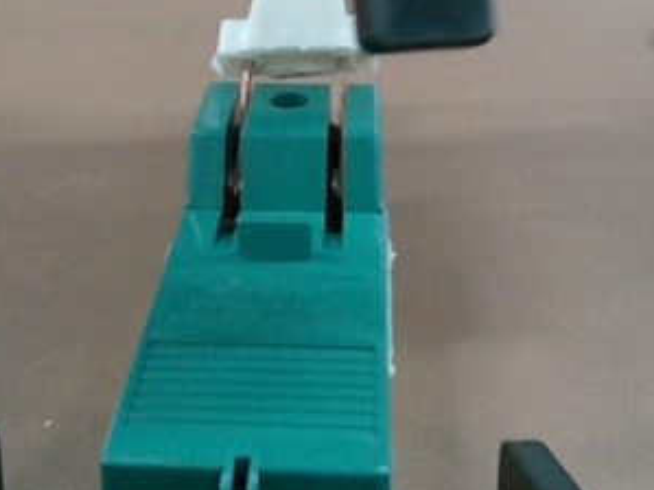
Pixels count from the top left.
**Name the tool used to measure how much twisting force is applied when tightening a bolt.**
A torque wrench

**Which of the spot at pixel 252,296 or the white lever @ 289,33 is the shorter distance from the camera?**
The spot at pixel 252,296

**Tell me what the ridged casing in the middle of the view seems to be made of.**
It seems to be made of hard plastic.

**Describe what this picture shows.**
A green device with a ridged cover and two slots sits on a brown surface, with a white part joined to it by copper-coloured strips and black pieces near the edges of the view.

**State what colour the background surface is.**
The background surface is a dull brown.

